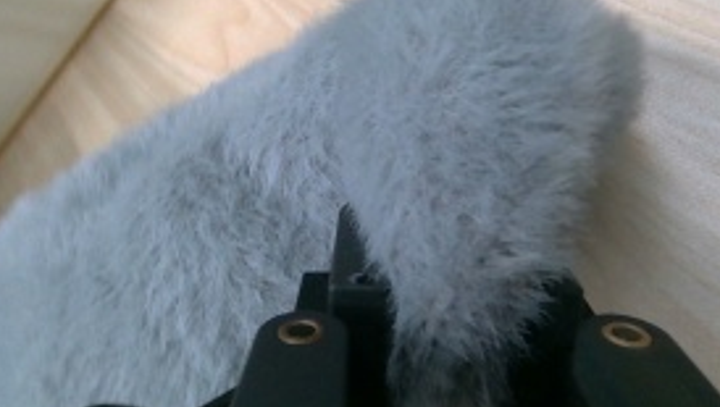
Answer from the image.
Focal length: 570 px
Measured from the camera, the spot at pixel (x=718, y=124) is 4.9 inches away.
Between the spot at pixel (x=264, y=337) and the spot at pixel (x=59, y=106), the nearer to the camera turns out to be the spot at pixel (x=264, y=337).
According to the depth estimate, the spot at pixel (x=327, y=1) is 8.2 inches from the camera.
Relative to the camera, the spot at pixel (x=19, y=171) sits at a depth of 11.2 inches.
